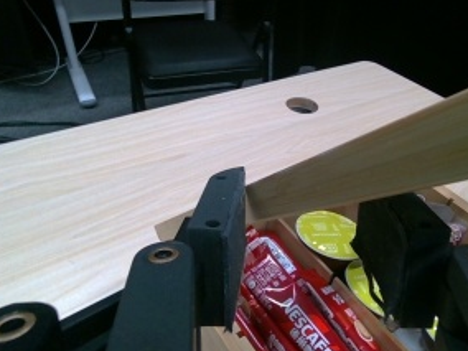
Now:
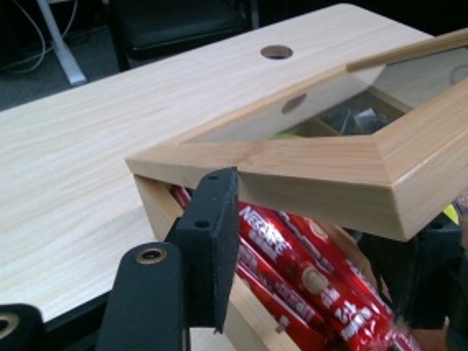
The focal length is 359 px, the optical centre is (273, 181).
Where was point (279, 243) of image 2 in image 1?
[325, 348]
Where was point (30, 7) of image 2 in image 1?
[50, 24]
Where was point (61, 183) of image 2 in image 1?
[73, 230]
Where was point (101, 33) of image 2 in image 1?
[116, 55]
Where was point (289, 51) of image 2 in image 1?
[314, 105]
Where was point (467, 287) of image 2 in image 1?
on the gripper
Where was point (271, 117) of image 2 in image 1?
hidden
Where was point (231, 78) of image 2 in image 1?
[256, 128]
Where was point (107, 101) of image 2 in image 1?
[128, 140]
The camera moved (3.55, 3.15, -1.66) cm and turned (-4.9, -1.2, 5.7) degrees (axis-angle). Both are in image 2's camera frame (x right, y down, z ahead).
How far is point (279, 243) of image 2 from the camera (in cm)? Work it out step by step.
Match in image 1: (325, 348)
Lens distortion: small
Without the rotation = (325, 348) rotated by (4.9, 1.2, -5.7) degrees = (345, 306)
Parallax in x = 345 - 279 = 66 px
Pixels from centre = 345 - 273 = 72 px
Depth = (focal length * move right - pixels from centre * move ahead) / parallax = (359 * 3.55 - 72 * (-1.66)) / 66 = (1274.45 - (-119.52)) / 66 = 1393.97 / 66 = 21.1 cm
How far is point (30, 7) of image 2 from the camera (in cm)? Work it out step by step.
Match in image 1: (50, 24)
Lens distortion: small
Without the rotation = (50, 24) rotated by (4.9, 1.2, -5.7) degrees = (35, 12)
Parallax in x = 35 - 30 = 5 px, too small to triangulate
Depth ~ 174.1 cm
